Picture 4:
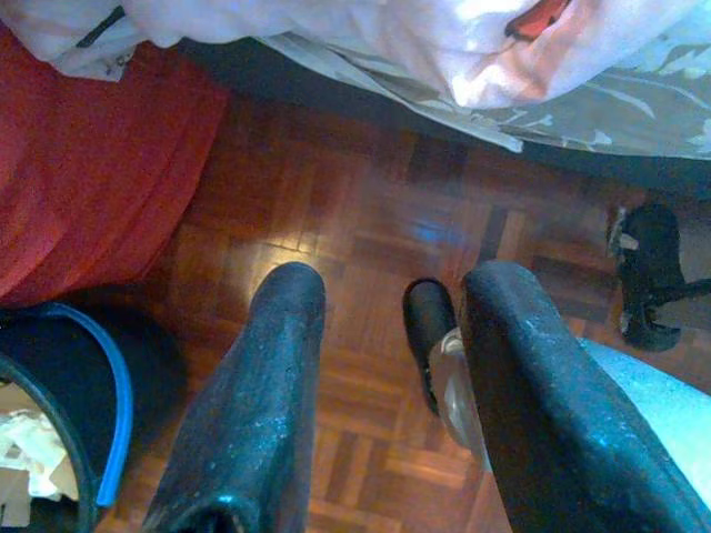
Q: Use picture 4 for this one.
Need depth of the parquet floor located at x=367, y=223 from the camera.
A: about 26.2 inches
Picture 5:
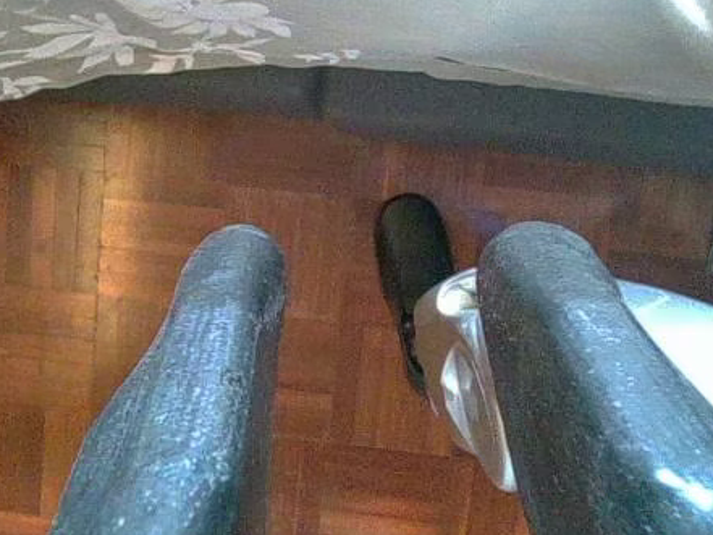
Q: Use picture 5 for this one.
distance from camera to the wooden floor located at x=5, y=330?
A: about 28.9 inches
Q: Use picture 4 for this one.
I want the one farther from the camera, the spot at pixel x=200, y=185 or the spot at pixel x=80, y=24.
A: the spot at pixel x=200, y=185
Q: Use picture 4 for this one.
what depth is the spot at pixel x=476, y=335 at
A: about 3.6 inches
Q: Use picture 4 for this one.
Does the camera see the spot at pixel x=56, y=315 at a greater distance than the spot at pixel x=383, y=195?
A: no
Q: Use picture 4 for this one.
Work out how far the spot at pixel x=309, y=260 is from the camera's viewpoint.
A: about 26.6 inches
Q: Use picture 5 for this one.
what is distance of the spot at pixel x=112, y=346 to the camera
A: about 28.7 inches
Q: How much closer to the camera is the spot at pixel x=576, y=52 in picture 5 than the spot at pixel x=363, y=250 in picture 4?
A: 14.3 inches
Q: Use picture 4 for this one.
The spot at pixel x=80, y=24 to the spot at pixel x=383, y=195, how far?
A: about 17.3 inches
